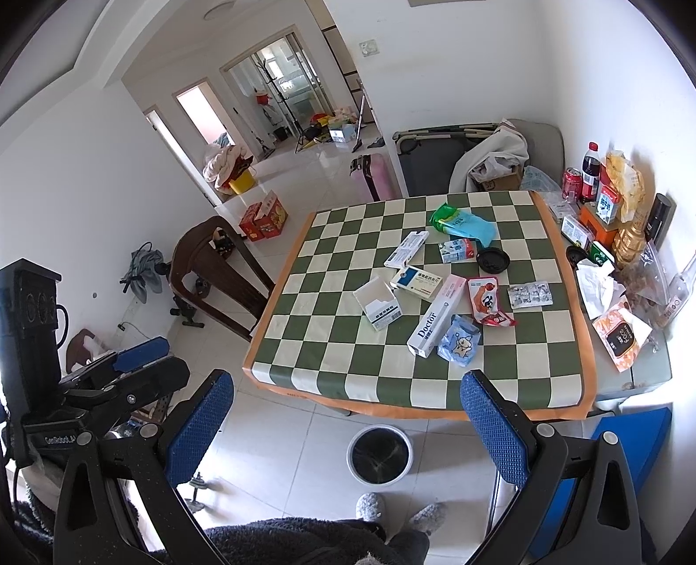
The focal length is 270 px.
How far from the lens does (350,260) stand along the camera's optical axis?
822 millimetres

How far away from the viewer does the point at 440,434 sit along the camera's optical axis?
3.322 feet

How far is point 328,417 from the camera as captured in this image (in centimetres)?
125.1

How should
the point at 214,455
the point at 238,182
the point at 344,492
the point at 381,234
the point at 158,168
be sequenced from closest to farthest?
the point at 381,234 → the point at 344,492 → the point at 214,455 → the point at 158,168 → the point at 238,182

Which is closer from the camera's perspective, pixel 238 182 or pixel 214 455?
pixel 214 455

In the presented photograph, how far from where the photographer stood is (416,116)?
124.0 centimetres

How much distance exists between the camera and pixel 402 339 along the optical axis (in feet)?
1.953

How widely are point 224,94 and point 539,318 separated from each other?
5.099 metres

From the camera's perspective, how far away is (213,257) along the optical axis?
1.096 m

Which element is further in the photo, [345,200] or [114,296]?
[345,200]

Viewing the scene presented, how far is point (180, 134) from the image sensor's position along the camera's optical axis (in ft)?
9.427

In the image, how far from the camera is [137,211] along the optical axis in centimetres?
174.8

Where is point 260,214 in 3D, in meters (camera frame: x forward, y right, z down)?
(2.339, -0.794, -0.631)

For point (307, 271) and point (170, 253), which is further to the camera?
point (170, 253)

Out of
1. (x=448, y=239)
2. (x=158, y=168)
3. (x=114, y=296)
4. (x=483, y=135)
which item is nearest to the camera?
(x=448, y=239)

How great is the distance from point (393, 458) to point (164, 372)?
1.111 metres

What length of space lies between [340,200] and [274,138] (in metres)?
3.313

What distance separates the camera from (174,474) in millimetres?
58

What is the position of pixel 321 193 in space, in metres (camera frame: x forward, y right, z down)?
(2.691, -0.276, -0.918)

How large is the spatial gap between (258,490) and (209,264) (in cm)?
119.6

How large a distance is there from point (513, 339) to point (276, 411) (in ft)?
4.279

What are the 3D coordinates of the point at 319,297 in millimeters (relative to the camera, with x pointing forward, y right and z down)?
(770, -80, 42)

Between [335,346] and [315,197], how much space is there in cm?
231.2
